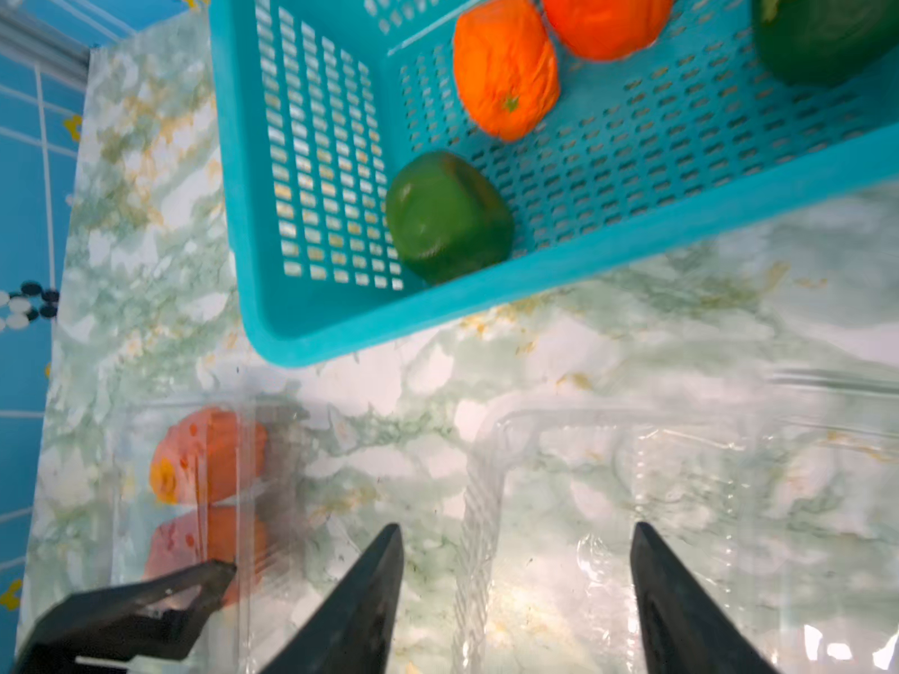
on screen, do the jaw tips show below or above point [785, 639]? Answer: In the 2D image, the jaw tips are above point [785, 639].
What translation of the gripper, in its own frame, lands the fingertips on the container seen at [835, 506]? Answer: Go 0.160 m to the right, 0.067 m down and 0.067 m forward.
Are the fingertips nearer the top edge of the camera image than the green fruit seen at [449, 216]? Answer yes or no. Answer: No.
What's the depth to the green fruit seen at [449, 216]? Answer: I'd estimate 0.197 m.
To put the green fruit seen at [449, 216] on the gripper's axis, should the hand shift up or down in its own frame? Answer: It's up.
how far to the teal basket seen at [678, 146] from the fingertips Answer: approx 0.221 m
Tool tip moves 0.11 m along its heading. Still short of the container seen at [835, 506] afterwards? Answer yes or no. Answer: No
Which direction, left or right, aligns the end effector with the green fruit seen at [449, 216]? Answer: Left, no doubt.
